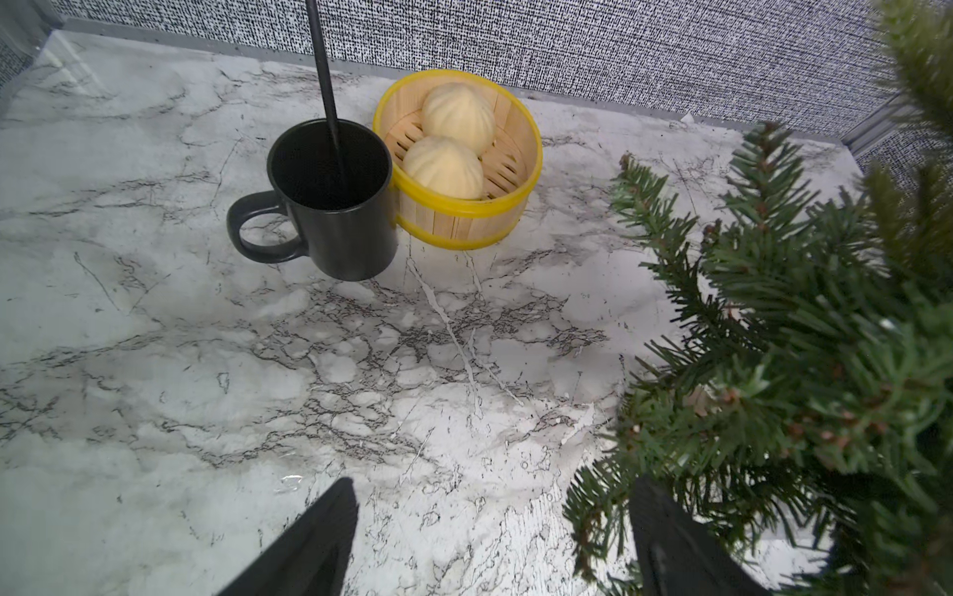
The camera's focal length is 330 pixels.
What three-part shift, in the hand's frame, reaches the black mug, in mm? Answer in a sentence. From the current fingertip position, the black mug is reached by moving 96mm to the left, 38mm up and 160mm forward.
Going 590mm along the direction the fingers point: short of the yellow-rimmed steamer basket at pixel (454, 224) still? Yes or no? no
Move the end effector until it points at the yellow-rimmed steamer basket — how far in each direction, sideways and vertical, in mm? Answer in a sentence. The gripper is lined up with the yellow-rimmed steamer basket once it moves 29mm to the left and 11mm up.
